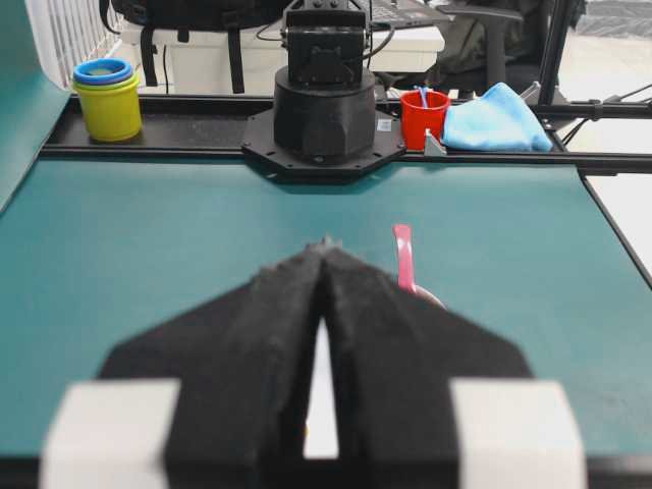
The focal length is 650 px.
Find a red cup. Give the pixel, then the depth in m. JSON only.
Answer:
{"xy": [425, 116], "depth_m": 0.795}

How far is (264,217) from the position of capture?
0.660 meters

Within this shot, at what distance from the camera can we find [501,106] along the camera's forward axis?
2.836 ft

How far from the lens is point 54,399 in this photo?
44.8cm

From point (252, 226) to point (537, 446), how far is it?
0.592m

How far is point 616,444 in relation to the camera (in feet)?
1.484

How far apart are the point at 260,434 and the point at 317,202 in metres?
0.629

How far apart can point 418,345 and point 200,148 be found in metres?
0.722

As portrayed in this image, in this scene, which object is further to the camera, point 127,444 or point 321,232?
point 321,232

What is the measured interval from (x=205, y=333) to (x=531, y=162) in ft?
2.551

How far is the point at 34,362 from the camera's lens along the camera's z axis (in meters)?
0.475

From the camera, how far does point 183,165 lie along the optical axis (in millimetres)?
746

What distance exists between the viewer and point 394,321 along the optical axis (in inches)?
3.14

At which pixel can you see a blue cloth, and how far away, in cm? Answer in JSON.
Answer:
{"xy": [496, 121], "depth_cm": 84.0}

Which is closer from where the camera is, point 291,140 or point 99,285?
point 99,285

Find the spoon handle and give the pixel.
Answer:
(404, 260)

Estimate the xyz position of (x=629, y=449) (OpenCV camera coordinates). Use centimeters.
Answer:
(22.0, 14.6, 44.9)

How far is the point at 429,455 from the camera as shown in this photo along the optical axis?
59mm

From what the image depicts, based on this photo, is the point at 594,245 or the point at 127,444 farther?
the point at 594,245

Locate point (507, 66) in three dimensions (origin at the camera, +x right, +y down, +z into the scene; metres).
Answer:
(0.574, -0.515, 1.919)
